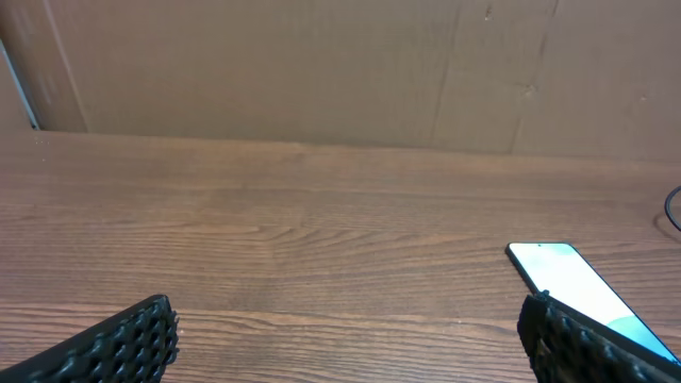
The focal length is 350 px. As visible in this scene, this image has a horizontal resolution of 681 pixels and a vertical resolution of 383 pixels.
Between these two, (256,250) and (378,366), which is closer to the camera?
(378,366)

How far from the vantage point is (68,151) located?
544 mm

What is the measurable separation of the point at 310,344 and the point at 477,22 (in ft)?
1.665

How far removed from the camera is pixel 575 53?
1.775 feet

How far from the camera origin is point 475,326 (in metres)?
0.294

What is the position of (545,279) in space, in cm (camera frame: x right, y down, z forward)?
(19.9, 8.5, 33.6)

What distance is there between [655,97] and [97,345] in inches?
31.04

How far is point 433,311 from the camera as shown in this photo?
30.7 centimetres

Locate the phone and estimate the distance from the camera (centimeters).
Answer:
[569, 281], 33.4 centimeters

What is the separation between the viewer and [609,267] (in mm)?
368

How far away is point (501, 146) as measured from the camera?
62.1 centimetres

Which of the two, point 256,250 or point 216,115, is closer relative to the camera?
point 256,250

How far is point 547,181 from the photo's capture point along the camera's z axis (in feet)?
1.749

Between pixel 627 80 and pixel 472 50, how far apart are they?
0.264 meters

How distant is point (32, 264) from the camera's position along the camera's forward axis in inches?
13.01

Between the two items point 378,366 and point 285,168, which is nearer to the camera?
point 378,366

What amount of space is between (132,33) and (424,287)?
58.1 cm

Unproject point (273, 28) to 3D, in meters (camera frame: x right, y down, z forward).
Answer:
(-0.104, -0.254, 0.534)
